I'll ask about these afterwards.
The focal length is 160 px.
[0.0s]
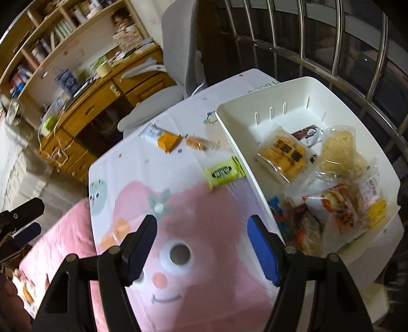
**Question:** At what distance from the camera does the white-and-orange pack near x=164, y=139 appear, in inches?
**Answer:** 14.9

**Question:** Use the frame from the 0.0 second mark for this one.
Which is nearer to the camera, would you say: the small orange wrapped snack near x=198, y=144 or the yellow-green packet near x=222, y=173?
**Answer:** yellow-green packet

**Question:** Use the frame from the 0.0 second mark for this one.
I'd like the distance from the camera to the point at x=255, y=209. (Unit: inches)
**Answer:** 10.3

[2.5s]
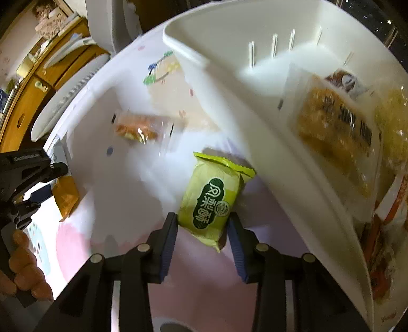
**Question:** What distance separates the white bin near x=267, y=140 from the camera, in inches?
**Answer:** 2.6

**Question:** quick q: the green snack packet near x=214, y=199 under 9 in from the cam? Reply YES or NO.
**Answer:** YES

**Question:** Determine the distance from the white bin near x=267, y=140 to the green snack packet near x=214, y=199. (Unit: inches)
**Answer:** 2.3

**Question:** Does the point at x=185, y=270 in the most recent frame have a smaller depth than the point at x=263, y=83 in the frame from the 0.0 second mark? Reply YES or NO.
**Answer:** YES

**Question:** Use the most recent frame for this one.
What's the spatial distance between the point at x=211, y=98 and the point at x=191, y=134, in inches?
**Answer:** 2.4

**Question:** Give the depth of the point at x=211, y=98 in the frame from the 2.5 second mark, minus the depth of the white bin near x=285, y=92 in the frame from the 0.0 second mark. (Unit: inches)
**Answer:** -7.5

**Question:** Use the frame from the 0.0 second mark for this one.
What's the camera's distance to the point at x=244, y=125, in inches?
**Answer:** 13.2

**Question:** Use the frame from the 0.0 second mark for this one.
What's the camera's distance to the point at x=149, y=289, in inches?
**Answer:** 9.3

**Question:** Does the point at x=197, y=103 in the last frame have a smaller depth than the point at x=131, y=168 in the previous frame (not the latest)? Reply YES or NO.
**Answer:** YES

